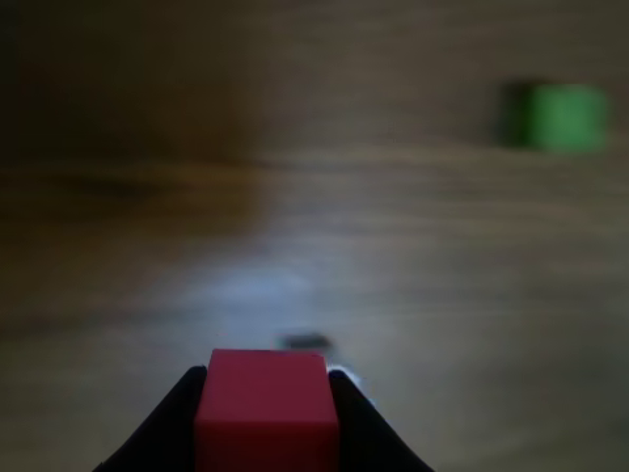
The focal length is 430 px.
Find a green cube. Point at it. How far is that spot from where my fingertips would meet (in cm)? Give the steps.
Where the fingertips would meet: pixel (261, 394), depth ≈ 9.6 cm
Green cube: pixel (565, 126), depth ≈ 19.2 cm
Ahead = object depth - fingertip depth = 19.2 - 9.6 = 9.6 cm
Right of the fingertips ≈ 13.9 cm
Down from the fingertips ≈ -8.6 cm
Total distance = sqrt(ahead^2 + right^2 + down^2) = sqrt(9.6^2 + 13.9^2 + (-8.6)^2) = 19.0 cm
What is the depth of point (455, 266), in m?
0.217
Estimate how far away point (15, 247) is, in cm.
19.8
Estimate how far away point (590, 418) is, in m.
0.238
